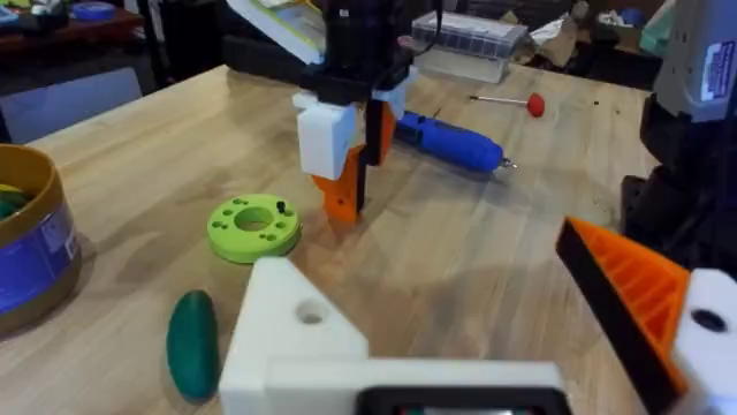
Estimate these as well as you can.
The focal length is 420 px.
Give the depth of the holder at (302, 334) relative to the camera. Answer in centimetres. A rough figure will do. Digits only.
13
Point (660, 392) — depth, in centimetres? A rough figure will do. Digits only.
16
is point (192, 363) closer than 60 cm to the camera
Yes
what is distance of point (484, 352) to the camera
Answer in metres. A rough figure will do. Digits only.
0.33
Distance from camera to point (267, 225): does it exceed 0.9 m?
No
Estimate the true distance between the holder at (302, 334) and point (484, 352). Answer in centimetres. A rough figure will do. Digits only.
25
